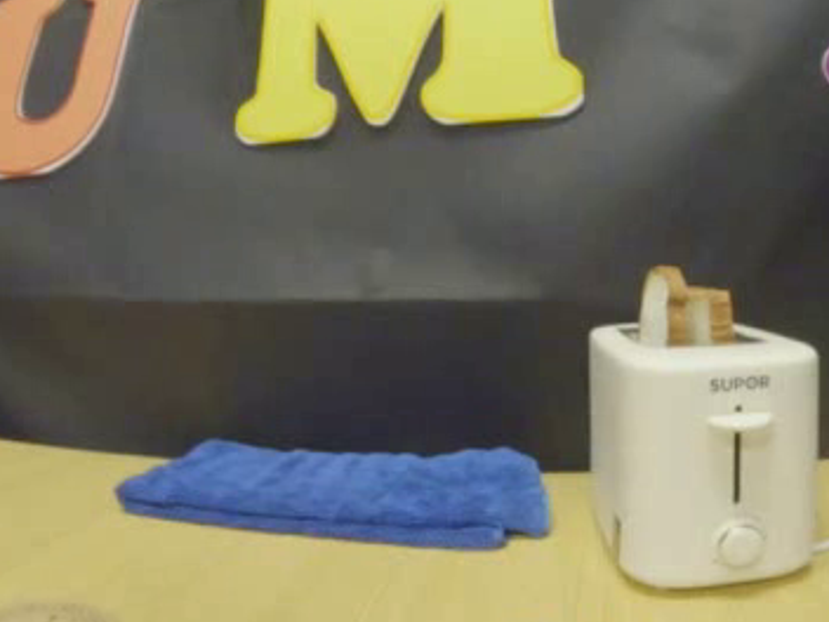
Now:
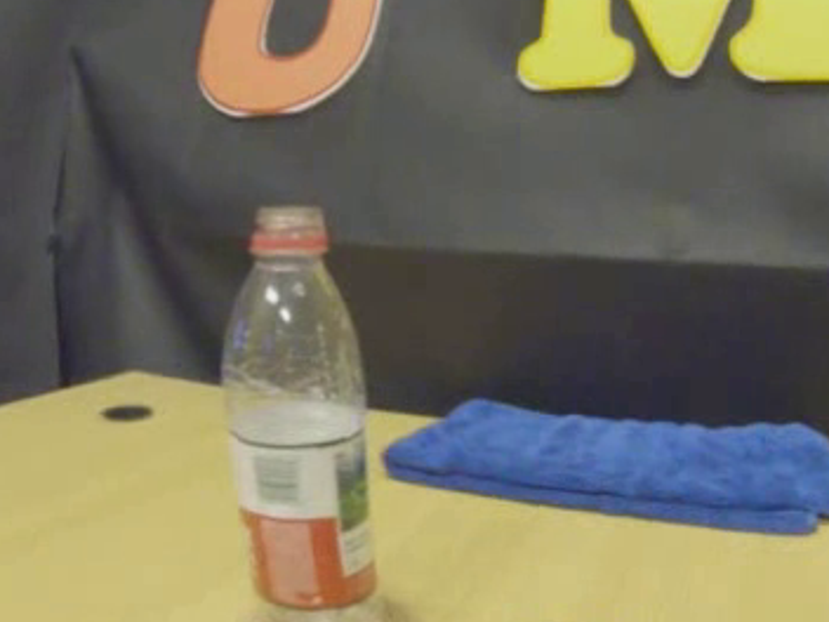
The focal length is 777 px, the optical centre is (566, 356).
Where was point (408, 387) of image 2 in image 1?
[155, 431]
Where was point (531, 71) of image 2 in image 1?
[246, 127]
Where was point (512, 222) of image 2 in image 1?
[231, 271]
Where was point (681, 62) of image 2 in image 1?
[377, 111]
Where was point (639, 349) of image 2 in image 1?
[351, 385]
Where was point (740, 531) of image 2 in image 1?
[430, 548]
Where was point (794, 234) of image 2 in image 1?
[483, 267]
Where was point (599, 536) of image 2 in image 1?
[292, 558]
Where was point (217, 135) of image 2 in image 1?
out of view
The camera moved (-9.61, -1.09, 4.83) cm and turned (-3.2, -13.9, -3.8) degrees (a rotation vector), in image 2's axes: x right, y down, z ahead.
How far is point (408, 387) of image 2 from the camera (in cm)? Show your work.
Same point in image 1: (155, 431)
Lens distortion: too large to triangulate
Depth ≈ 83.9 cm
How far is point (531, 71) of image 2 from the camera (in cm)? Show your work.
Same point in image 1: (246, 127)
Lens distortion: too large to triangulate
Depth ≈ 73.6 cm
